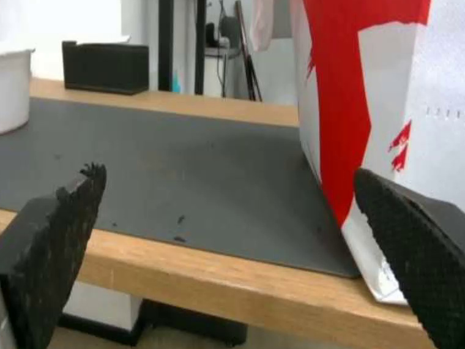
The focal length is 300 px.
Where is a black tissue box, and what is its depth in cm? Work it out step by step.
Position in the image: (94, 67)
Edges: (63, 65), (148, 70)
Apparent span = sqrt((148 - 63)^2 + (70 - 65)^2) = 85 px
Actual span: about 22.6 cm
Distance = focal length * actual span / apparent span = 300 * 22.6 / 85 = 79.8 cm
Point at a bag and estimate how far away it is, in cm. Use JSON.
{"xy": [396, 32], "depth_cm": 17.8}
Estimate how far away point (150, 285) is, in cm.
24.5
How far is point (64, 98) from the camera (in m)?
0.71
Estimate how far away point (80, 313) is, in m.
1.20
